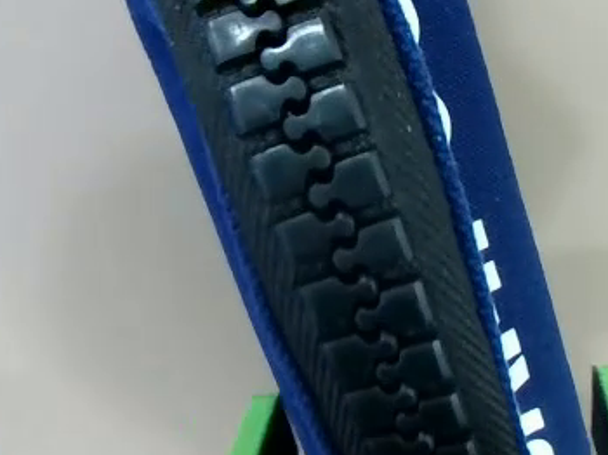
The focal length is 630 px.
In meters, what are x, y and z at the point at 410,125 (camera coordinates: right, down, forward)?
(0.012, -0.012, 0.073)

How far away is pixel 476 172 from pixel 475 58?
0.027m

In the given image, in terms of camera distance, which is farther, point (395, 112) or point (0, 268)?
point (0, 268)

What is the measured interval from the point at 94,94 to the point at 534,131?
119 mm

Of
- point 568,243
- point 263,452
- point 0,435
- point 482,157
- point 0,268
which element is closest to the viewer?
point 263,452

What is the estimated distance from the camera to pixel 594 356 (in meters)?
0.180

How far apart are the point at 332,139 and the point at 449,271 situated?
2.2 centimetres

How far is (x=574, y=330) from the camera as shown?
0.580ft

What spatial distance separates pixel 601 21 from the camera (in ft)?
0.475

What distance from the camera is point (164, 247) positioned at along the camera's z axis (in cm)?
18.0

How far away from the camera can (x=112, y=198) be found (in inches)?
6.92

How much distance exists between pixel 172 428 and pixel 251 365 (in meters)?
0.040

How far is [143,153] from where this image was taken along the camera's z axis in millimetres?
170

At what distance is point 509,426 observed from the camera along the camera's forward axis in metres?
0.082

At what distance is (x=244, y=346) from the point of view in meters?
0.189

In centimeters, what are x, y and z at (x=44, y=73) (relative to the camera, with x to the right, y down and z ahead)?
(-7.4, -4.2, 16.5)

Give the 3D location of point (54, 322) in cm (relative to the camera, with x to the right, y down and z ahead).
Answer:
(-8.1, 3.0, 19.3)

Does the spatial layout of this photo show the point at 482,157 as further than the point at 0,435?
No

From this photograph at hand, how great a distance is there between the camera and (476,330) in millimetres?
78

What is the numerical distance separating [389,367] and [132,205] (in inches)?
4.57

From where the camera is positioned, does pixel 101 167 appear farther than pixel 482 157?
Yes

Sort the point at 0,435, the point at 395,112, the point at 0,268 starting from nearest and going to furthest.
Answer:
the point at 395,112, the point at 0,268, the point at 0,435
